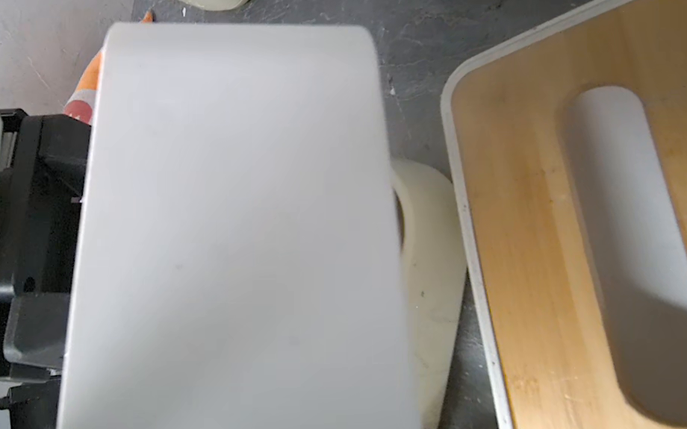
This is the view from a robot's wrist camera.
- less depth (the spot at (402,380) vs the spot at (454,355)): The spot at (402,380).
- the spot at (403,45) camera range: 0.35m.
- camera depth of the spot at (121,402): 0.08m.
- range to the spot at (633,224): 0.22m.
- the spot at (510,157)/the spot at (274,51) farther from lens: The spot at (510,157).
- 3D dist the spot at (403,45) to the spot at (402,380): 0.29m.
